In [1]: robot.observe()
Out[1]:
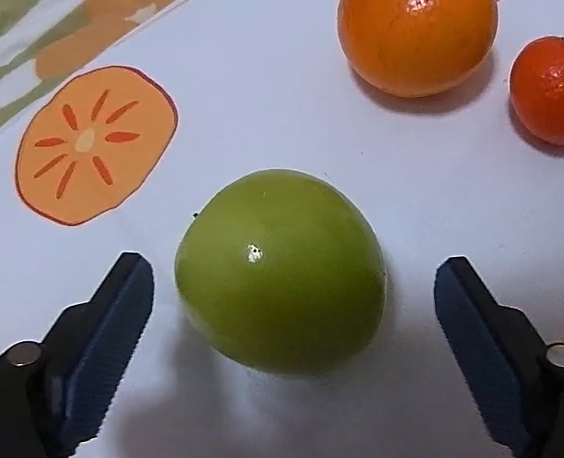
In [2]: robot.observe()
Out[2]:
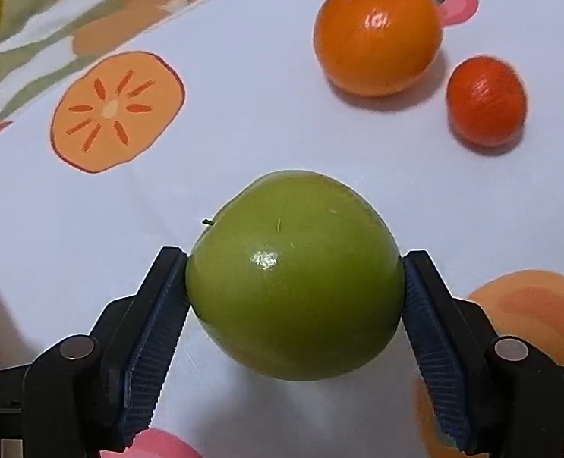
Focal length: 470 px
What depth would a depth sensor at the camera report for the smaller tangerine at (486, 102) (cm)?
17.1
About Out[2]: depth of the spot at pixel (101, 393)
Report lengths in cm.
7.7
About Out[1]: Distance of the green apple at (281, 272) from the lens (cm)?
10.0
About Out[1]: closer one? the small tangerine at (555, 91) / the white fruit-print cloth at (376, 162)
small tangerine
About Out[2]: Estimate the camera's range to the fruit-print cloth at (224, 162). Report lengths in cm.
21.3
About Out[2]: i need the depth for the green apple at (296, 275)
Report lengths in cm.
9.7
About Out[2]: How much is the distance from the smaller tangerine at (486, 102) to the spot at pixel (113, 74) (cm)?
20.5
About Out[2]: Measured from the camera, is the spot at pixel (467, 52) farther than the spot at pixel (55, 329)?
yep
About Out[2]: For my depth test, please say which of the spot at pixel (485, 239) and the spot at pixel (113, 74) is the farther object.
spot at pixel (113, 74)
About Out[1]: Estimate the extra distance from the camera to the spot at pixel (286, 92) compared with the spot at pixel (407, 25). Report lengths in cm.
4.8
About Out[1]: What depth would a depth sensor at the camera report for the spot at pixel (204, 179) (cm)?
17.2
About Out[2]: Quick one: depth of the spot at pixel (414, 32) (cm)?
17.8
